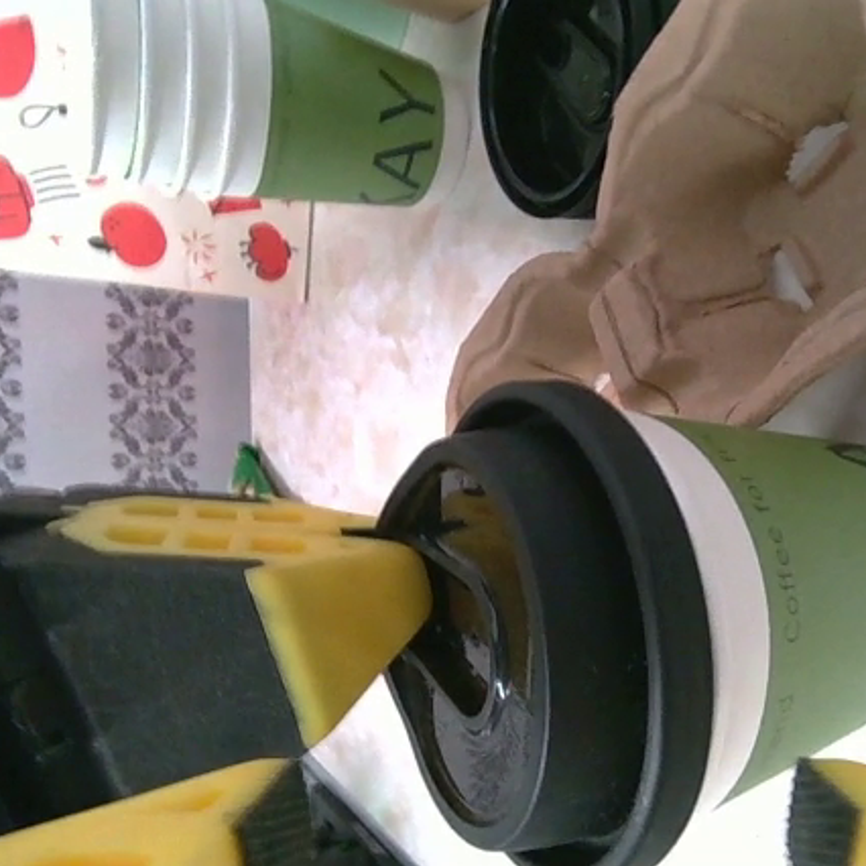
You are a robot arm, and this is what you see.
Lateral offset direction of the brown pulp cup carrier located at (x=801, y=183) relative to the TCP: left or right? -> Right.
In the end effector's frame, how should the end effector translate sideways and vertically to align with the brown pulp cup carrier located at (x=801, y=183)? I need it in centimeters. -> Right by 7.0 cm; up by 5.5 cm.
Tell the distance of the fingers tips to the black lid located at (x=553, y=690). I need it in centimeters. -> 1.7 cm.
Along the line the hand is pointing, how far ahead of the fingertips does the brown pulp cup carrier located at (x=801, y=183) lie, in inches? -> 6.5 in.
